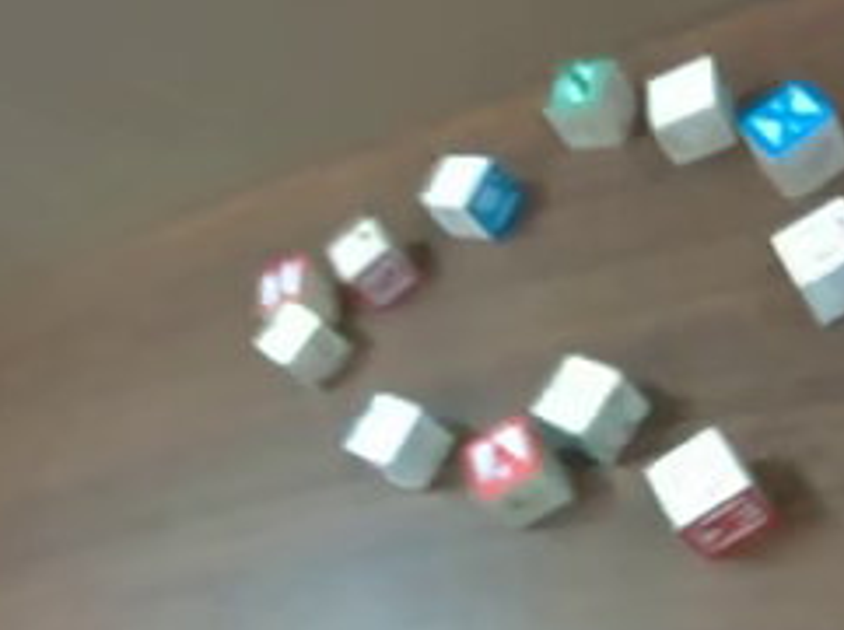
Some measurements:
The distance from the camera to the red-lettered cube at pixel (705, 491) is 15.8 inches.
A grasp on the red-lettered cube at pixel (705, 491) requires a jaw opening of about 1.2 inches.
